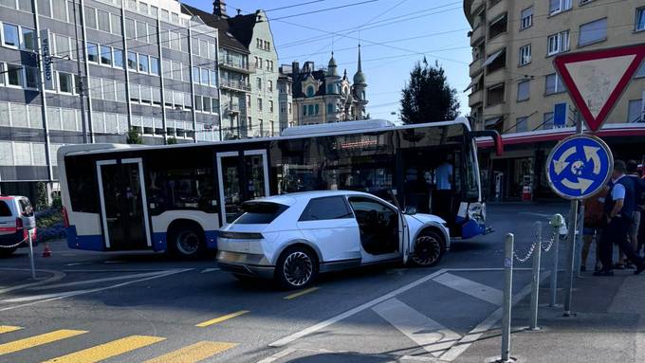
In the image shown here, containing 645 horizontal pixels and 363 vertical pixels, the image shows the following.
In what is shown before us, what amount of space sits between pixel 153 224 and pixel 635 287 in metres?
10.6

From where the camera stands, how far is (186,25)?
5225 centimetres

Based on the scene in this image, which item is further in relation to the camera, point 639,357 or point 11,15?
point 11,15

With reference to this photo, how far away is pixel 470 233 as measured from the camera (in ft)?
34.6

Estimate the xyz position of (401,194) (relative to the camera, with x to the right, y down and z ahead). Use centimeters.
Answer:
(195, 33, 1075)

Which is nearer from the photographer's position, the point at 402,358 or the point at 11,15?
the point at 402,358

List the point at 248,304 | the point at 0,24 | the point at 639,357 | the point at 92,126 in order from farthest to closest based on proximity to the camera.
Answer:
1. the point at 92,126
2. the point at 0,24
3. the point at 248,304
4. the point at 639,357

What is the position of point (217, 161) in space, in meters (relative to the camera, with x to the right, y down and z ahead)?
(-2.75, -0.52, 11.45)

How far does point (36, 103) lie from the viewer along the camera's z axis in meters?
37.7

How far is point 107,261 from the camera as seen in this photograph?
12797mm

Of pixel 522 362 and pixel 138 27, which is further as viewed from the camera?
pixel 138 27

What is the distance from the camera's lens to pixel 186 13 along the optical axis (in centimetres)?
6041

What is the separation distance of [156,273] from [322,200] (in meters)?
4.66

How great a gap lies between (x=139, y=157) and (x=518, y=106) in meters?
29.8

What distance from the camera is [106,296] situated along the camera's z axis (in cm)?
801

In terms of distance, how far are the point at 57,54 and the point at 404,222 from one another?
41.2 metres

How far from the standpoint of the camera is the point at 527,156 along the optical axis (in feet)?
96.0

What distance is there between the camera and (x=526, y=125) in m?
32.8

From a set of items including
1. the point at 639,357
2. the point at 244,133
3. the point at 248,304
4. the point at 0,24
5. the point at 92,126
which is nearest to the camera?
the point at 639,357

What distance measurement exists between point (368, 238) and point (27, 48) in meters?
40.7

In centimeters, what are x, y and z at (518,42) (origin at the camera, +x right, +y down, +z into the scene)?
(1490, -1061, 3322)

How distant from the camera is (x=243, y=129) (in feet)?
208

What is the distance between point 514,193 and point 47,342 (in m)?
30.8
